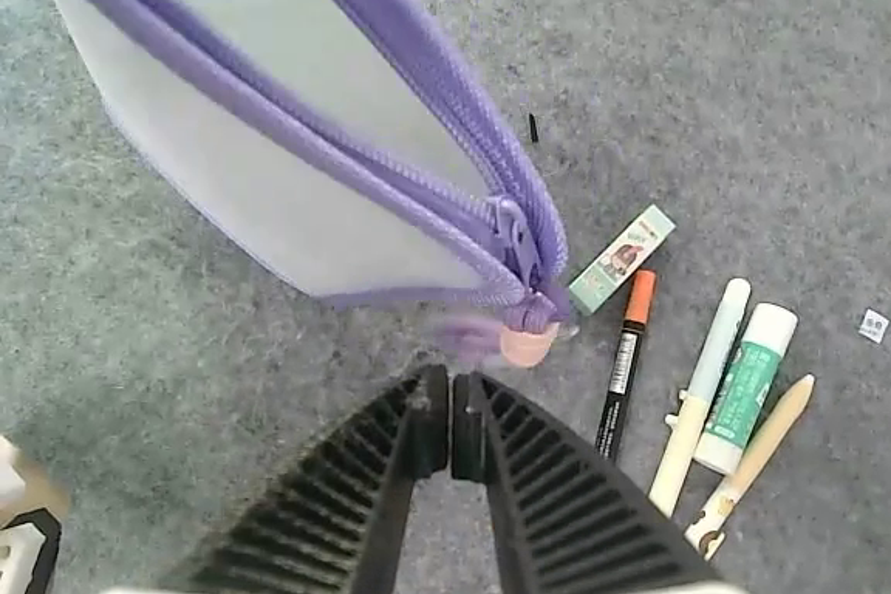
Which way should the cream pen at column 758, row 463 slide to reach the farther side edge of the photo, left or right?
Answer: left
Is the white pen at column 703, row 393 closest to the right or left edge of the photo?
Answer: right
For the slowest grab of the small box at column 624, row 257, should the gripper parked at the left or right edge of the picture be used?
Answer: left
